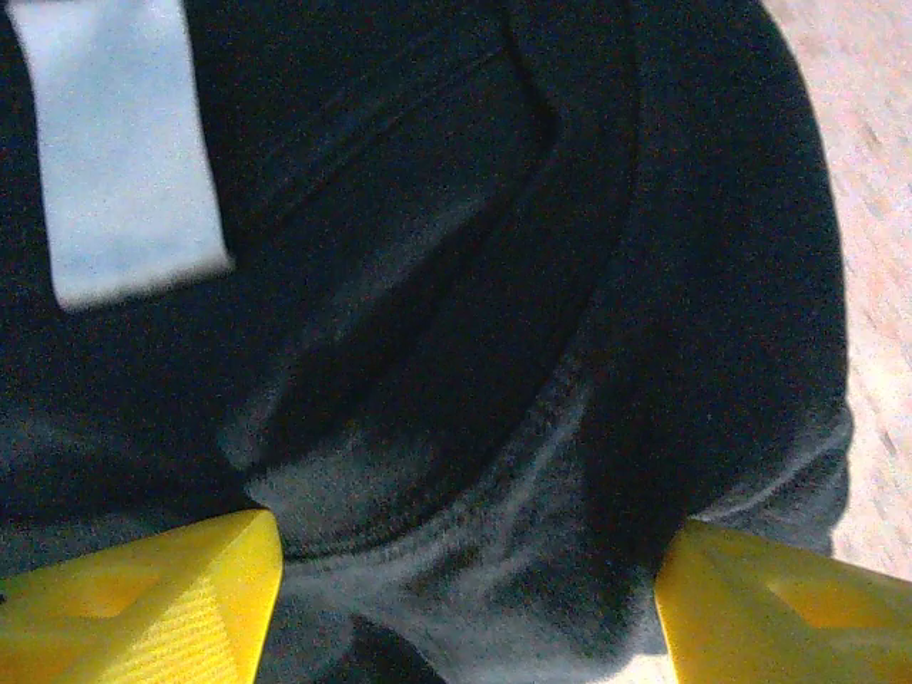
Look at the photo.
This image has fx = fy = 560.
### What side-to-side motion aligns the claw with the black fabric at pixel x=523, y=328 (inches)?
Right 0.4 inches

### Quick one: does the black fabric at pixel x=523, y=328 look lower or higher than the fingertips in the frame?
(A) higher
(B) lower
(A)

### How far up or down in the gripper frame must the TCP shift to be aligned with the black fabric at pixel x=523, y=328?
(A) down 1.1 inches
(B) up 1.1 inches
(B)

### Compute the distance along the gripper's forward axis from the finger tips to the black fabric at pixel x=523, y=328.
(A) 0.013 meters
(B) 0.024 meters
(B)

